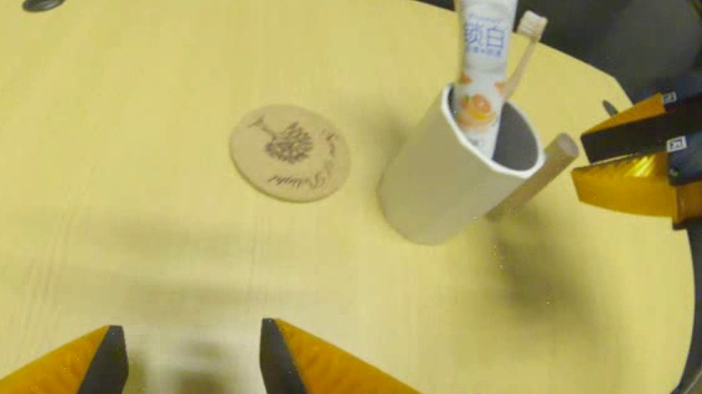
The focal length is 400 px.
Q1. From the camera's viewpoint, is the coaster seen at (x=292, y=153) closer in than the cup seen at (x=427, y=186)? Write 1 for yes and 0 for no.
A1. 0

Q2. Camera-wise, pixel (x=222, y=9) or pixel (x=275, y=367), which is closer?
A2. pixel (x=275, y=367)

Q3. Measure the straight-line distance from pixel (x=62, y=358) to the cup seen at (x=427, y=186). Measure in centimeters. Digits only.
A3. 21.4

